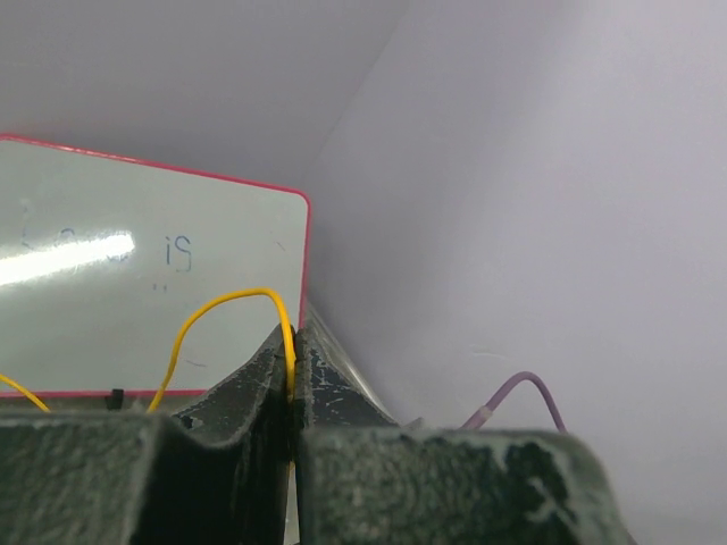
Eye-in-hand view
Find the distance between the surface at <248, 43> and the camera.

64.0cm

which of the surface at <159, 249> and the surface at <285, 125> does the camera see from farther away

the surface at <285, 125>

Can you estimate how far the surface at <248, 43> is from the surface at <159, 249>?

29.7cm

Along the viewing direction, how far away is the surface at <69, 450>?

3.1cm

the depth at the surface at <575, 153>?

65.2cm

